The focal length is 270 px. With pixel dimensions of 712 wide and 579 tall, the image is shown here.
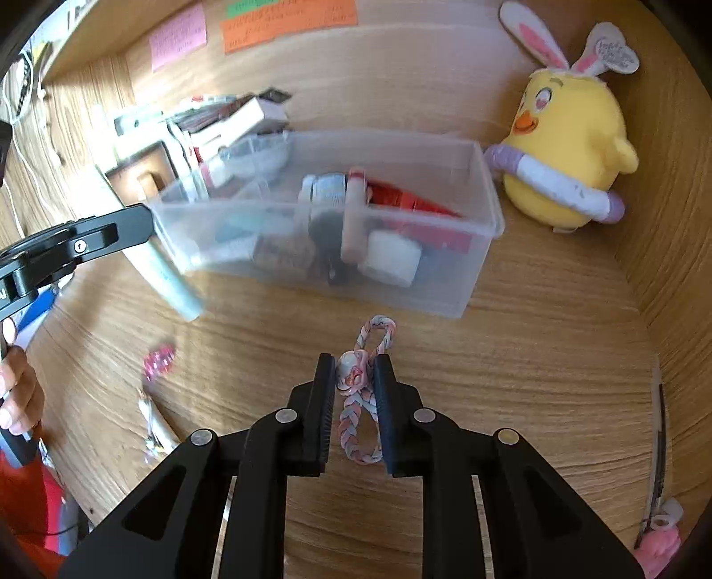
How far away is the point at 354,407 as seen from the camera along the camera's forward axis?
0.12m

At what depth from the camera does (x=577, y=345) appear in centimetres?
14.1

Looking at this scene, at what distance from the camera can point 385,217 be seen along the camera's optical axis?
127 mm

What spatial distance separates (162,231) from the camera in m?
0.20

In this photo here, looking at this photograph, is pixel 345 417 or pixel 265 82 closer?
pixel 345 417

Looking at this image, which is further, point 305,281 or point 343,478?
point 305,281

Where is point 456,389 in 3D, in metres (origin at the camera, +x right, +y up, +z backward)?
(0.058, -0.052, -0.138)

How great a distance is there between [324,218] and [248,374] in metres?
0.10

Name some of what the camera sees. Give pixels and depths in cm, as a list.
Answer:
- bin [485,250]: 12.3 cm

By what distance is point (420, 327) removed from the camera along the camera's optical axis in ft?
0.56

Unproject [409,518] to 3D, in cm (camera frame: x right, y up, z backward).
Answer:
(2.7, -10.3, -9.4)

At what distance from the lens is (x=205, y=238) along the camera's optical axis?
0.614 ft

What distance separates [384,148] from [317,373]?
0.749 ft

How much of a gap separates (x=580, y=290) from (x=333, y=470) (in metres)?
0.23

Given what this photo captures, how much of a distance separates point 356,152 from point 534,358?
9.54 inches

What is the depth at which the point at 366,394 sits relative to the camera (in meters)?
0.12

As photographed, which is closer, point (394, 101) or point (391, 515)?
point (391, 515)

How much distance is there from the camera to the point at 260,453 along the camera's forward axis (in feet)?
0.20
